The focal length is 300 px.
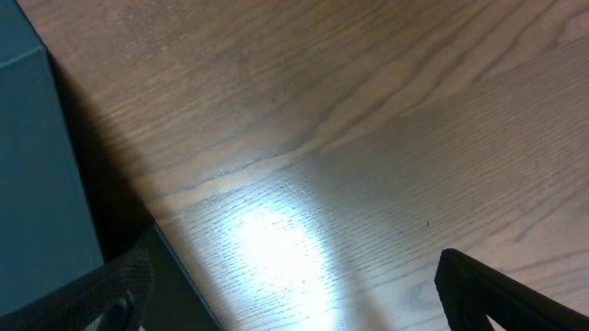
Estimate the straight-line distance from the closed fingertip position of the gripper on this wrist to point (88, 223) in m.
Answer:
0.18

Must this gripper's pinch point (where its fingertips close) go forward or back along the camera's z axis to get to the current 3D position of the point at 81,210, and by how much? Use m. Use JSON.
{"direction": "forward", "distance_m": 0.112}

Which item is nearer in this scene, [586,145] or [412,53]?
[412,53]

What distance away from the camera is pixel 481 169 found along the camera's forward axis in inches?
11.20

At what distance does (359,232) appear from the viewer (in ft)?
0.98

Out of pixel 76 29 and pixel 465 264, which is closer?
pixel 465 264

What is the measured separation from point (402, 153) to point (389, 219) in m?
0.07

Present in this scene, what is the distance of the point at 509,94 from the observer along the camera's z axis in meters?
0.26

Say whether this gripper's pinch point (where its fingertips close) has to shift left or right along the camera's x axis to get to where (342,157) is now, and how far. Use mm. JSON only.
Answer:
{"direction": "right", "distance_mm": 47}

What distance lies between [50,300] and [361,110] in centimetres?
24.0

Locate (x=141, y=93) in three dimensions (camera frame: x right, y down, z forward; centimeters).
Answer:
(-12.4, -5.9, 24.5)

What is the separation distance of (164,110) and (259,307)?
0.22 meters

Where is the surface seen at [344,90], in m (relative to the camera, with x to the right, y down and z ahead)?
(0.045, -0.063, 0.255)

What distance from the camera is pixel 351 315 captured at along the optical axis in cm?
33.0

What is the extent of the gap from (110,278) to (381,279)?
296mm

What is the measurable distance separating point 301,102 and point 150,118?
129mm

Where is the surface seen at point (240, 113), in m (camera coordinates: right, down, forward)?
(-0.044, -0.043, 0.255)

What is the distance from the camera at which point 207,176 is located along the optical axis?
27.1 cm

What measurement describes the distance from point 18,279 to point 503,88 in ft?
1.34

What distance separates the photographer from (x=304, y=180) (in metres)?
0.28

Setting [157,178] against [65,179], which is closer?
[65,179]

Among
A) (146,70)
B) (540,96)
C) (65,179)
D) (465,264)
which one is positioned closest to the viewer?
(465,264)

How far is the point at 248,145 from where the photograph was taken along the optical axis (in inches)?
10.41

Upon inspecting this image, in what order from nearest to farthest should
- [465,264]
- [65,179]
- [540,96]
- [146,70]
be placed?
[465,264] → [65,179] → [146,70] → [540,96]

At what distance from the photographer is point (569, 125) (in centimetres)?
27.5

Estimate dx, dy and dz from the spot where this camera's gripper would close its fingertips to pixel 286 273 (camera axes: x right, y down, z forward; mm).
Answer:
(-5, 78, 213)

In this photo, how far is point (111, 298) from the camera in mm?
75
